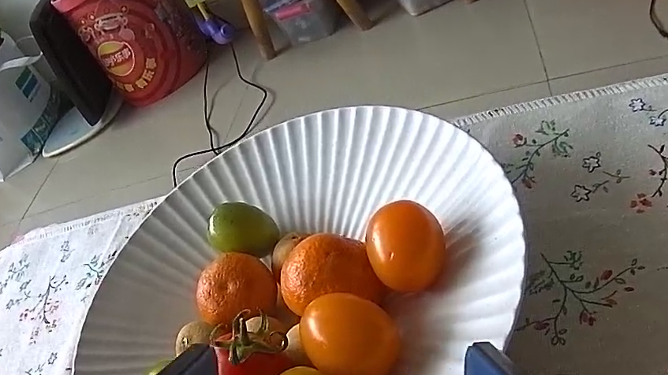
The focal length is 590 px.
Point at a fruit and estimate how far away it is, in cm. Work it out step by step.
Pixel: (352, 342)
Edge pixels: (307, 308), (392, 368)
Apparent size = √((392 − 307)² + (368 − 308)²) = 104 px
Physical size ≈ 3.5 cm
Depth = focal length × physical size ÷ apparent size = 590 × 3.5 ÷ 104 = 19.9 cm
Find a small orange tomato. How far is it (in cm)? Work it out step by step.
Pixel: (404, 239)
Edge pixels: (397, 202), (415, 290)
Apparent size = √((415 − 397)² + (290 − 202)²) = 90 px
Physical size ≈ 3.3 cm
Depth = focal length × physical size ÷ apparent size = 590 × 3.3 ÷ 90 = 21.6 cm
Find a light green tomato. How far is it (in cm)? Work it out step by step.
Pixel: (237, 224)
Edge pixels: (208, 224), (280, 233)
Apparent size = √((280 − 208)² + (233 − 224)²) = 73 px
Physical size ≈ 3.3 cm
Depth = focal length × physical size ÷ apparent size = 590 × 3.3 ÷ 73 = 26.7 cm
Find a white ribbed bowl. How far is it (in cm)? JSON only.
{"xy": [321, 171], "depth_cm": 28.3}
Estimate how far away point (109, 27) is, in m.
1.168
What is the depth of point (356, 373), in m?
0.190
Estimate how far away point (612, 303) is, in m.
0.208
